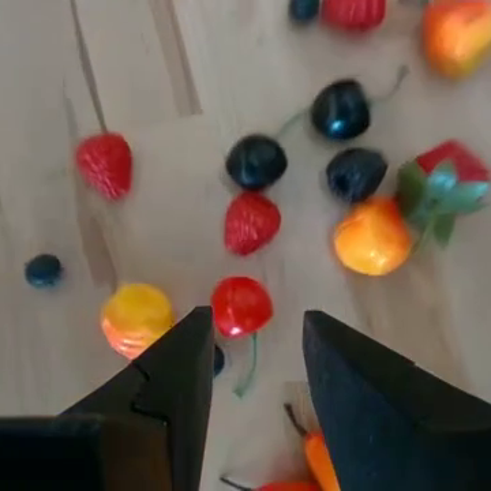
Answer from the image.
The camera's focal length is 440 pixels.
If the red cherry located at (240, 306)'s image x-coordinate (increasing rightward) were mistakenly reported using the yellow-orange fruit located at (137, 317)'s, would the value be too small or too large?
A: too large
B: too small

B: too small

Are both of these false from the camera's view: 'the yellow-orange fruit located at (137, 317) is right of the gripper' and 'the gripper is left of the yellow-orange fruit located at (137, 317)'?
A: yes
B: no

A: yes

